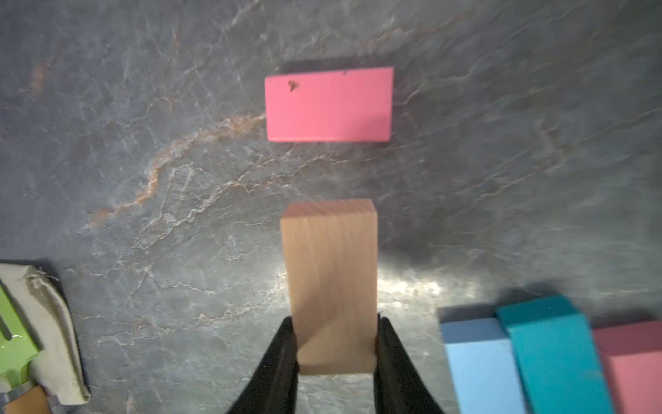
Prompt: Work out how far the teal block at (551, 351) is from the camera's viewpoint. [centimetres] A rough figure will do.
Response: 11 centimetres

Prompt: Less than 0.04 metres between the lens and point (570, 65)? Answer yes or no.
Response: no

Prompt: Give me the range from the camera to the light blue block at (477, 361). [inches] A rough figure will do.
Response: 4 inches

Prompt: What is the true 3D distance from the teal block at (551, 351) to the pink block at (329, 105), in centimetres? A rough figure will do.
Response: 15 centimetres

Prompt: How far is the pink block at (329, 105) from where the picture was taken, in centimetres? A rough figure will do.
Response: 11 centimetres

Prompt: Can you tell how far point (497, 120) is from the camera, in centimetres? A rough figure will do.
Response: 11 centimetres

